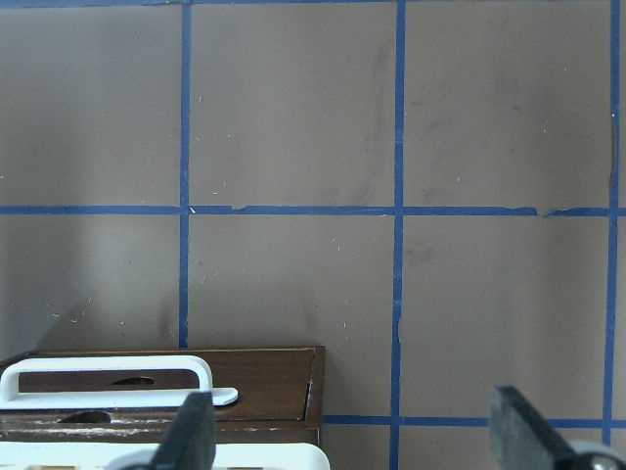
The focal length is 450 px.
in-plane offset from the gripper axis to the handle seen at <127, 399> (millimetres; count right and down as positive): (-174, 104)
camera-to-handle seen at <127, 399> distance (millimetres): 388
